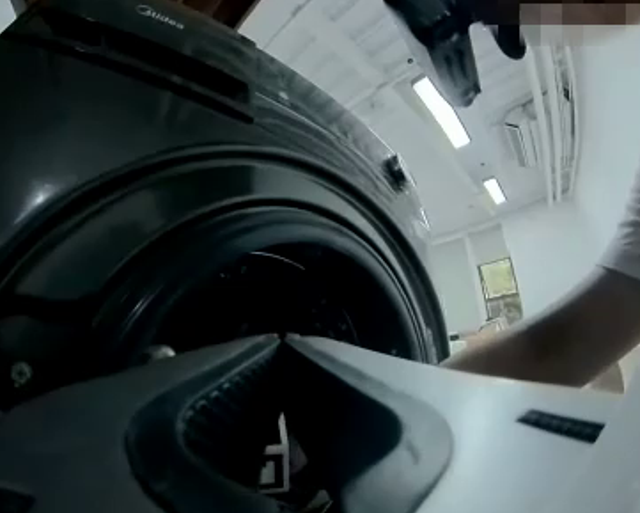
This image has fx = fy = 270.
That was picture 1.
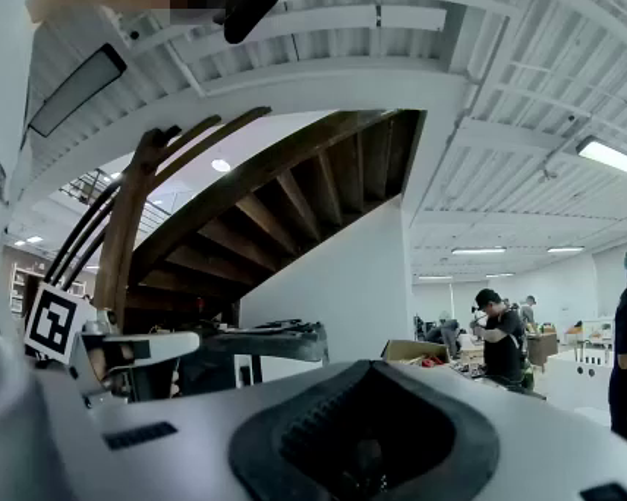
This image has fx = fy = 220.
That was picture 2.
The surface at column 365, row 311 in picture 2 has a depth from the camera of 215cm.
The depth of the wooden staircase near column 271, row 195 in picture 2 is 148cm.
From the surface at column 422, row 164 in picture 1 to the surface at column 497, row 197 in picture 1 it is 169cm.
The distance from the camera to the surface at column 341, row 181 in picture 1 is 27cm.
